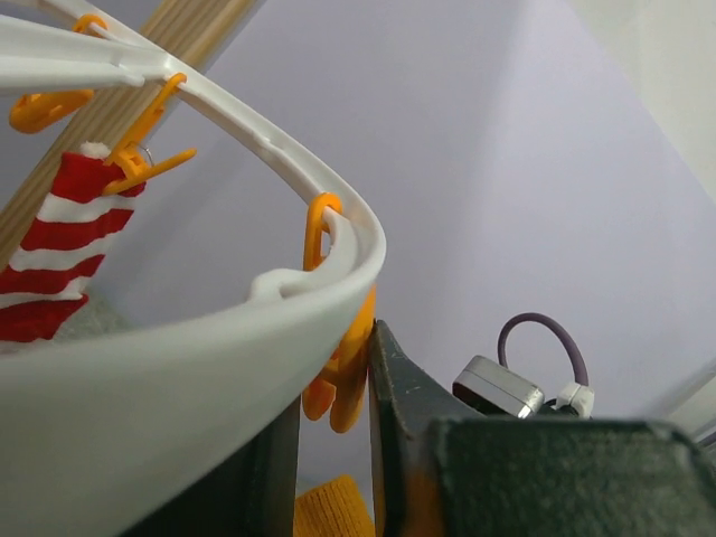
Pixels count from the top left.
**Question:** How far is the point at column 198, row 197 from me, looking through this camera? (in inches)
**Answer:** 29.3 inches

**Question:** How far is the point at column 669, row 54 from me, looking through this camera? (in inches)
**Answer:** 26.5 inches

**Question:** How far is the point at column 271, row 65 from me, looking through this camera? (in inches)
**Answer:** 27.0 inches

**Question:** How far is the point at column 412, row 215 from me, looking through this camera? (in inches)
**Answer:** 28.7 inches

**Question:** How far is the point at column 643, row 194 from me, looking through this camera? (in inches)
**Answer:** 27.7 inches

